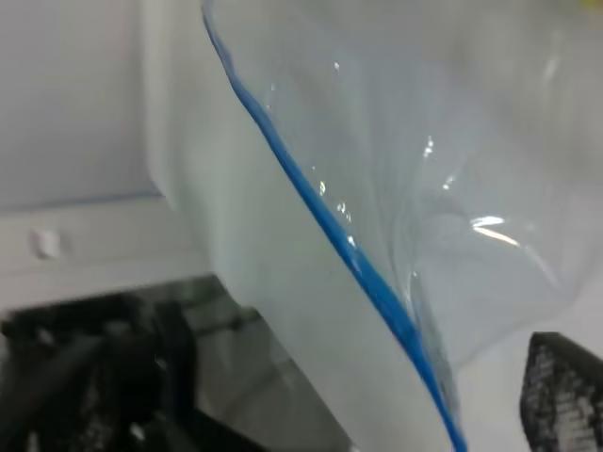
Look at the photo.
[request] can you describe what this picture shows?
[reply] a close-up of a clear plastic bag with a blue strip running along its edge, with a white surface and some blurry dark objects around it.
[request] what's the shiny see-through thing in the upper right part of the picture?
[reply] a clear plastic bag
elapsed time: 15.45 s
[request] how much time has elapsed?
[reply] 15.45 s
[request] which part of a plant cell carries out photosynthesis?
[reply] the chloroplast
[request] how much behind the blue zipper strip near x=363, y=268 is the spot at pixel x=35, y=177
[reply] About 21.4 in
